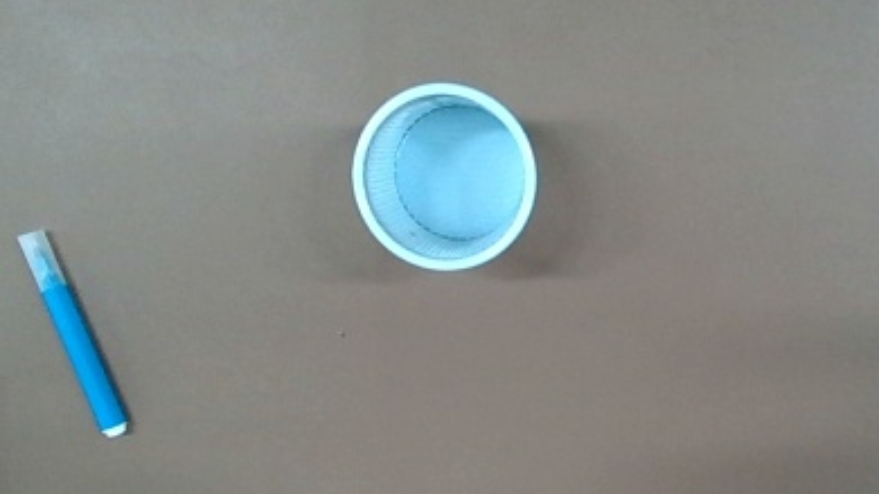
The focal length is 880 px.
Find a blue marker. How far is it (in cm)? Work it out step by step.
Pixel: (73, 330)
Opposite edges: (30, 234), (119, 434)
Size in the image = √((119 - 30)² + (434 - 234)²) = 219 px
True size ≈ 13.2 cm
Depth = focal length × true size / size in the image = 880 × 13.2 / 219 = 53.0 cm
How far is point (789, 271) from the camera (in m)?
0.539
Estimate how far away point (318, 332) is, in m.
0.545
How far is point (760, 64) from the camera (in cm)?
50.8
